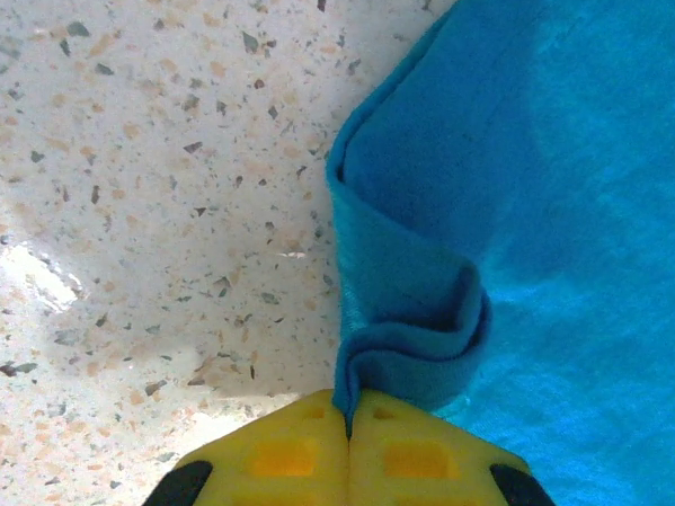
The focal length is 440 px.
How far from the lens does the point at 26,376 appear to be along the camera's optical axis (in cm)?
8.8

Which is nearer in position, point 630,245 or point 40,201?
point 40,201

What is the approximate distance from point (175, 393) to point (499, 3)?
0.105m

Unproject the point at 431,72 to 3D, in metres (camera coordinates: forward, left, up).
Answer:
(0.087, -0.019, 0.036)

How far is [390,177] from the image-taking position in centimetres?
9.1

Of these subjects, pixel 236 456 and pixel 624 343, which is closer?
pixel 236 456

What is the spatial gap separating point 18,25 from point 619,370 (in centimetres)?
15.1

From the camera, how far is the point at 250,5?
3.16 inches

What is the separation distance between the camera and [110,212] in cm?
8.4

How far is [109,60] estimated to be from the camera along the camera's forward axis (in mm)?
78

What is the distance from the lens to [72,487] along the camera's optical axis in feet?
0.313

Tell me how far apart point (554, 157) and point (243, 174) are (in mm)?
68

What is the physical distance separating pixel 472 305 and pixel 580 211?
0.035 meters

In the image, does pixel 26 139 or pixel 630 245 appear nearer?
pixel 26 139

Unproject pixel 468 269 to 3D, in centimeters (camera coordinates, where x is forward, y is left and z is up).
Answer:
(9.4, -2.8, -0.4)

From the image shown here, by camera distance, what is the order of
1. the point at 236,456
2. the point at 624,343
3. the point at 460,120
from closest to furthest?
the point at 236,456 → the point at 460,120 → the point at 624,343

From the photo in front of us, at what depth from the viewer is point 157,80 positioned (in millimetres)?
80

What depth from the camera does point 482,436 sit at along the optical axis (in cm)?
11.0

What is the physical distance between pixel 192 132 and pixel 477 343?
7.5cm

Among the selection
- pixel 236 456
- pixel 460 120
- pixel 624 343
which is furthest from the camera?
pixel 624 343

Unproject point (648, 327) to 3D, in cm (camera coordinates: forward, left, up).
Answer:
(11.3, -8.1, -1.9)

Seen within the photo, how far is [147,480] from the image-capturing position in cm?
9.8

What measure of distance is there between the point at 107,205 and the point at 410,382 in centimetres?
7.1
